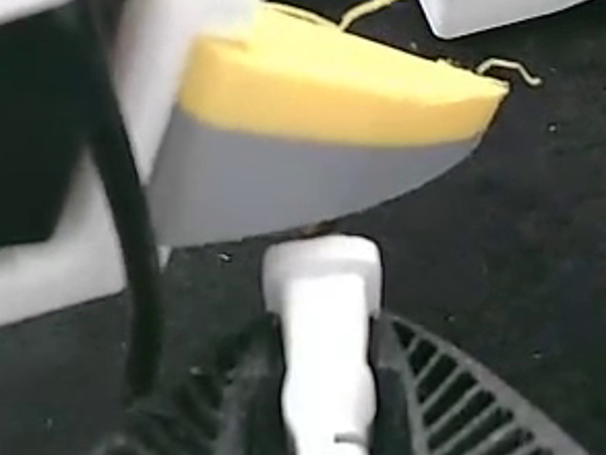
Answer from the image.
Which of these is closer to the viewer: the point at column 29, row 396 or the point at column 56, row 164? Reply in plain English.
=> The point at column 56, row 164 is closer to the camera.
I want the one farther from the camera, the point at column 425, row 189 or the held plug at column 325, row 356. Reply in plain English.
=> The point at column 425, row 189 is further.
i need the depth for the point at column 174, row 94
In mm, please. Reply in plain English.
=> Depth: 99 mm.
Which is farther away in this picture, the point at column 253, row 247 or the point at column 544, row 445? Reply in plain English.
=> The point at column 253, row 247 is farther.
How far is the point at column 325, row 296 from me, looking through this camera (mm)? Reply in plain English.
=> Around 124 mm.
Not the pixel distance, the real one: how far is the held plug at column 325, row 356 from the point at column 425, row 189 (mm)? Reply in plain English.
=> Approximately 108 mm.
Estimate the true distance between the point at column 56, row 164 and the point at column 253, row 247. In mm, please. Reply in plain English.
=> That's roughly 126 mm.
